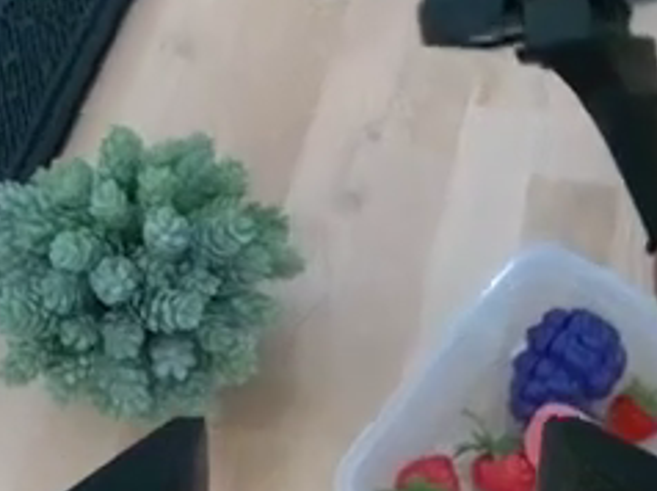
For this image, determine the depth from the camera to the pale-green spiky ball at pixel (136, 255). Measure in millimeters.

401 mm.

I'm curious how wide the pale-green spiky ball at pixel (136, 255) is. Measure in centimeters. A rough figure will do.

14 cm.

